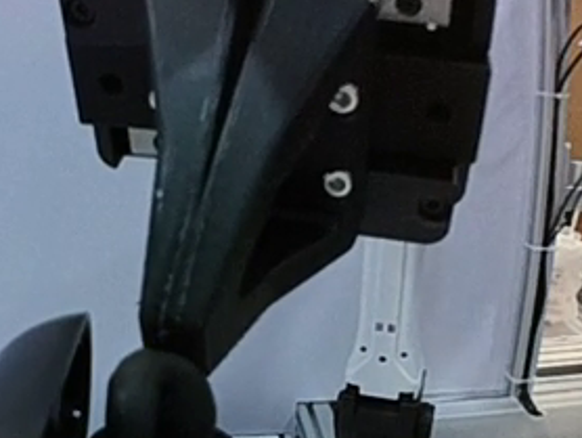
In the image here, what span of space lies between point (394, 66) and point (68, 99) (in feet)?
2.086

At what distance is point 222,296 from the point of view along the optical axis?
11.1 centimetres

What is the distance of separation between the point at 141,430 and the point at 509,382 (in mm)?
886

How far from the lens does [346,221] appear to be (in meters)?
0.165

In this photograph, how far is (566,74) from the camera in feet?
2.630

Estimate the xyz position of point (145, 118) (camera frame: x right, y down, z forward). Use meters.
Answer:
(-0.037, -0.026, 0.181)

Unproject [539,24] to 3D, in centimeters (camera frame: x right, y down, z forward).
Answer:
(29.9, -22.8, 79.6)

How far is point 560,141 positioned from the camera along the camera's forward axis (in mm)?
816

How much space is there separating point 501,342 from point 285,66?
827mm

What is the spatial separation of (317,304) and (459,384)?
23.0 cm

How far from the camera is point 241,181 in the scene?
117mm

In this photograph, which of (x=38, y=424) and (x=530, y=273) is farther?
(x=530, y=273)

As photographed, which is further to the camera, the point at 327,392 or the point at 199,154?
the point at 327,392

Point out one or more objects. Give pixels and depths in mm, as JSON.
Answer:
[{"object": "black earbud", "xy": [160, 420], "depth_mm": 92}]

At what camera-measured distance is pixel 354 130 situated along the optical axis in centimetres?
15.1

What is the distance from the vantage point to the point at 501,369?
35.30 inches

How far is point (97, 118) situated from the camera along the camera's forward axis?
0.181 metres
